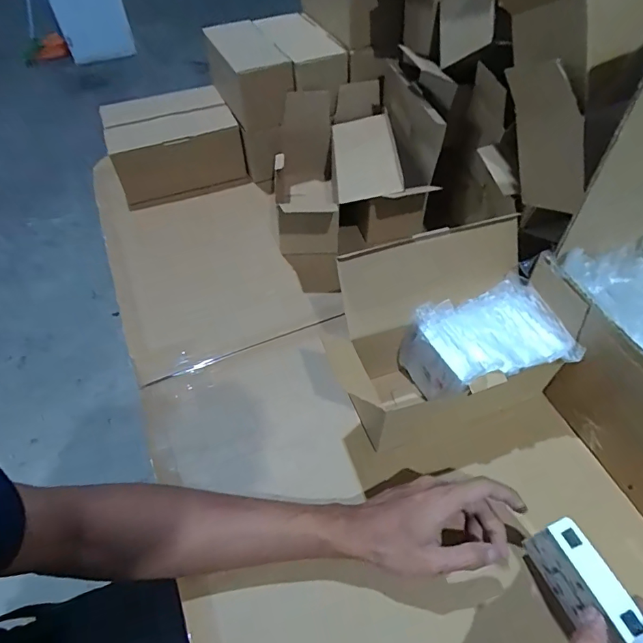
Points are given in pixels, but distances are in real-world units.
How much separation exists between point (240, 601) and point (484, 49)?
26.29 inches

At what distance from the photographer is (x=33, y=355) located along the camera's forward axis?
153.5 cm

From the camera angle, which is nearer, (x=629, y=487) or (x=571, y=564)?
(x=571, y=564)

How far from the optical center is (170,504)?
38.3 cm

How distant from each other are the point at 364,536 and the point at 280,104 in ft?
2.143

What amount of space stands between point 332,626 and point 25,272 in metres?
1.864

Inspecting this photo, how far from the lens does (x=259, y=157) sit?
788mm

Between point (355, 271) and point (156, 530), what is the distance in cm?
29.6

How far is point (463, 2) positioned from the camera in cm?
54.4

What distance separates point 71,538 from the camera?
345 mm

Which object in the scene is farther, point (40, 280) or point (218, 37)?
point (40, 280)

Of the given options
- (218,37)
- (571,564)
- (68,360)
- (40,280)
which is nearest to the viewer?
(571,564)

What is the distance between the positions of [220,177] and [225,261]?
0.151m

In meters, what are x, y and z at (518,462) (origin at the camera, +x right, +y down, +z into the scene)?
(0.214, 0.154, 0.485)

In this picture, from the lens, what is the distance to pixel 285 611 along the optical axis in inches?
15.91

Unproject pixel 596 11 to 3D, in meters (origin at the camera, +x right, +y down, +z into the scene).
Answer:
(0.222, -0.250, 0.358)

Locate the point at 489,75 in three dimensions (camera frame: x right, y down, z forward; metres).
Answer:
(0.217, -0.317, 0.574)

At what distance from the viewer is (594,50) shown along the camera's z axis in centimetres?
37.3

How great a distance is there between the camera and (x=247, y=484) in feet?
1.564

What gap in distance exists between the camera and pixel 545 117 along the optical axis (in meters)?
0.419

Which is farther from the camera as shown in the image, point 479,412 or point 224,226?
point 224,226

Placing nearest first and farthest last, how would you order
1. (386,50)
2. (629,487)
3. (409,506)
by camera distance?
(409,506), (629,487), (386,50)

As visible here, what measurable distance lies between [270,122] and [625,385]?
25.17 inches
